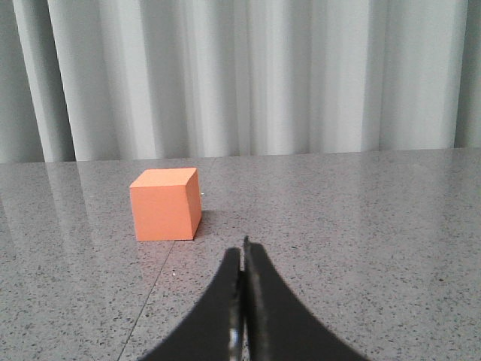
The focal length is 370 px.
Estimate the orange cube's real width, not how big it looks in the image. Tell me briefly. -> 8.1 cm, roughly.
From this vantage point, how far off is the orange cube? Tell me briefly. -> Close to 38.1 cm.
